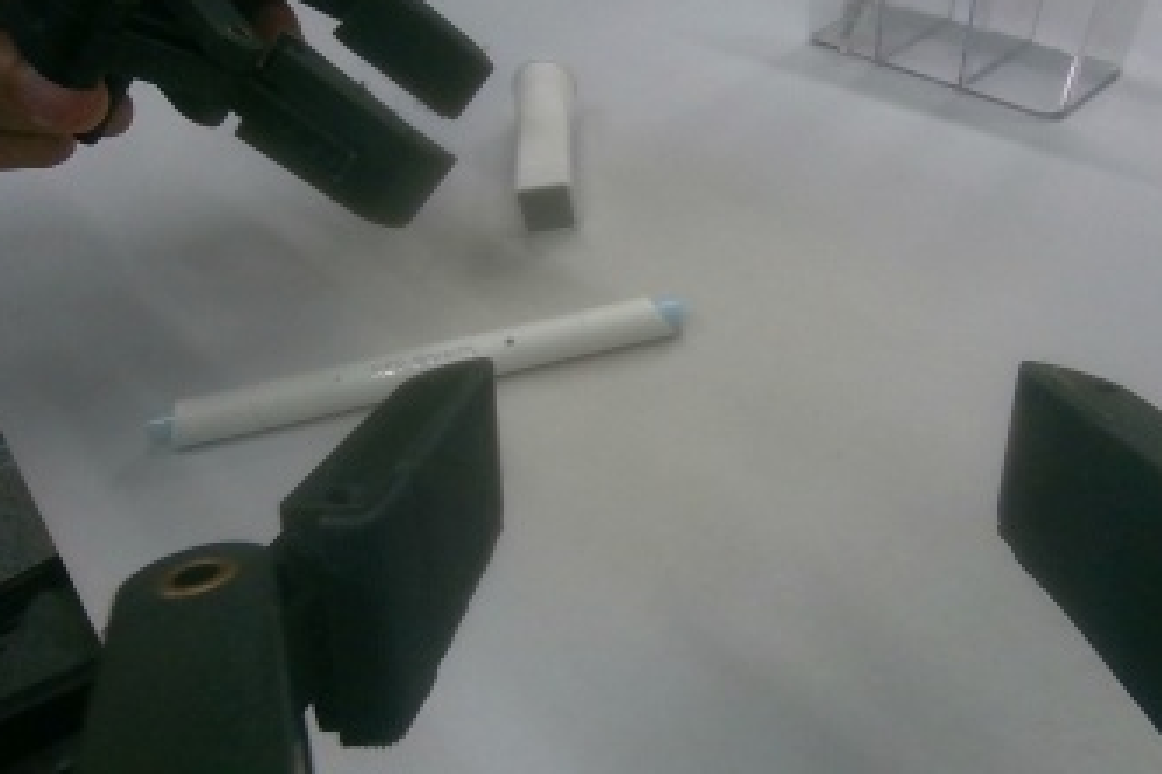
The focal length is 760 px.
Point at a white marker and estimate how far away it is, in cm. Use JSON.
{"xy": [309, 397], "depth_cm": 20.7}
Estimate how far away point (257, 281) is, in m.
0.261
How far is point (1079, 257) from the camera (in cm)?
23.7
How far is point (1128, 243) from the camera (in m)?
0.239
